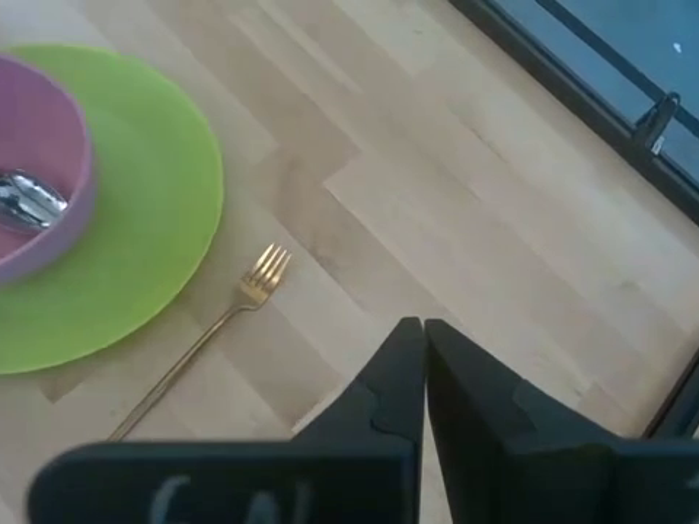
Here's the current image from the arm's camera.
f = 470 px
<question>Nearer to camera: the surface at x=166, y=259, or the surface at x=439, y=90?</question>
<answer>surface at x=166, y=259</answer>
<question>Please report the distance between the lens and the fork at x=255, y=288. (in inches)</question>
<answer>13.8</answer>
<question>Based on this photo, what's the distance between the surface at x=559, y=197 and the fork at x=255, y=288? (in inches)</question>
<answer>10.8</answer>
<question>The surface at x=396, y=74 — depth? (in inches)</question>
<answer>17.0</answer>
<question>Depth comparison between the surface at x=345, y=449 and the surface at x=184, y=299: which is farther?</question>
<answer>surface at x=184, y=299</answer>
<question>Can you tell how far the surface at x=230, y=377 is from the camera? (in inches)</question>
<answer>12.9</answer>
